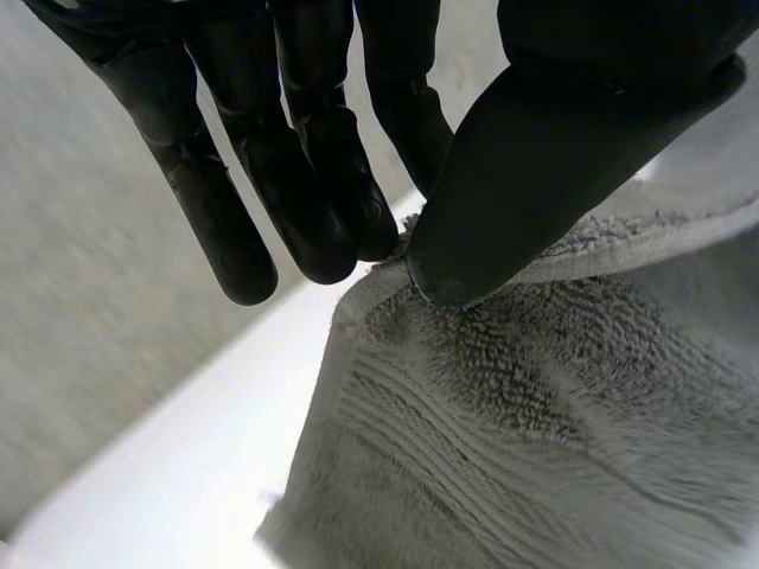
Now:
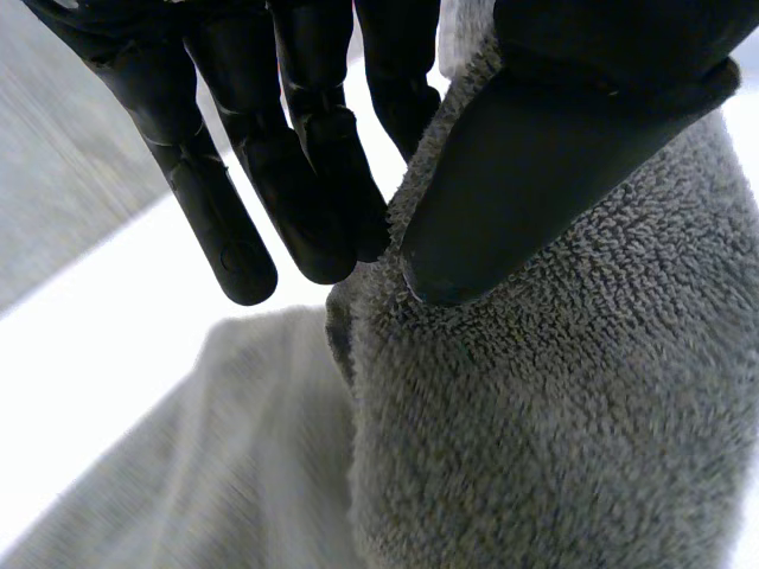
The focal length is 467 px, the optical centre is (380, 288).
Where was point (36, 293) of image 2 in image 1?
[260, 326]
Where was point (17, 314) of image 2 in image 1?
[250, 344]
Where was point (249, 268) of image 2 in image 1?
on the gripper
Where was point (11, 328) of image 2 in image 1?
[251, 356]
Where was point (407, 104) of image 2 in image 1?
on the gripper
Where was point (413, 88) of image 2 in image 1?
on the gripper
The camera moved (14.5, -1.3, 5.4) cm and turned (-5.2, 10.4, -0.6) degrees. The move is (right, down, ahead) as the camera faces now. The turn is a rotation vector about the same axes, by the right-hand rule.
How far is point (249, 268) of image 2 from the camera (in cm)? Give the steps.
Same point in image 1: it moves with the camera, so can't triangulate
Depth by eye ≈ 12.4 cm
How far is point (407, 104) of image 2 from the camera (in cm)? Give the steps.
Same point in image 1: it moves with the camera, so can't triangulate
Depth by eye ≈ 14.3 cm
